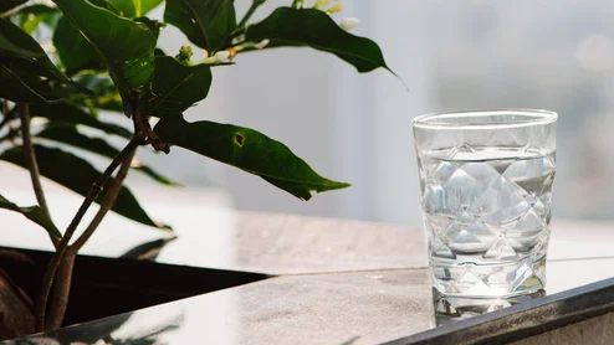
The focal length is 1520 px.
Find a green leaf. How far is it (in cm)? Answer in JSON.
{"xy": [247, 154], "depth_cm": 81.6}
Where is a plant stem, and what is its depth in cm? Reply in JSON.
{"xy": [73, 226], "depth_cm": 83.2}
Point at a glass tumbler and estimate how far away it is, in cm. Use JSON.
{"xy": [487, 199], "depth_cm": 82.9}
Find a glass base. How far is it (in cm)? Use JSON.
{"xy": [489, 277], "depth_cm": 83.6}
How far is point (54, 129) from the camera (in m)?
1.055
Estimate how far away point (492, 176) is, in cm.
82.8
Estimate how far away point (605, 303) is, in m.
0.882
